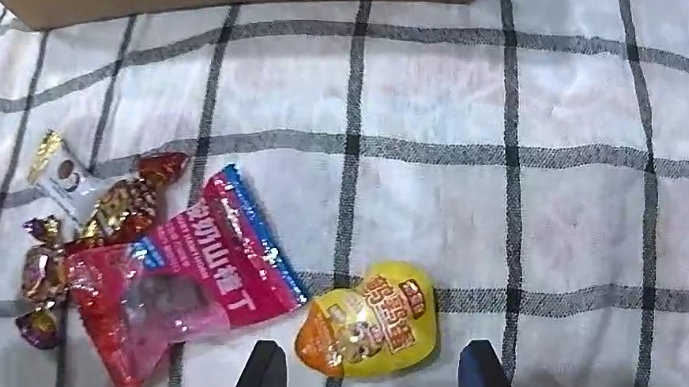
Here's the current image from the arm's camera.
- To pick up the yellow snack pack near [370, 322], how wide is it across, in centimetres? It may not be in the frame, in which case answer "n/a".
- Approximately 4.5 cm
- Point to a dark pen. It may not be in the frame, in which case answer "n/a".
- n/a
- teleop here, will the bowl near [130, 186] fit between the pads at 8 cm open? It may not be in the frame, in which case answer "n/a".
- n/a
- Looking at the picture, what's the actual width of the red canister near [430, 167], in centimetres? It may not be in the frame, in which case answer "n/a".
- n/a
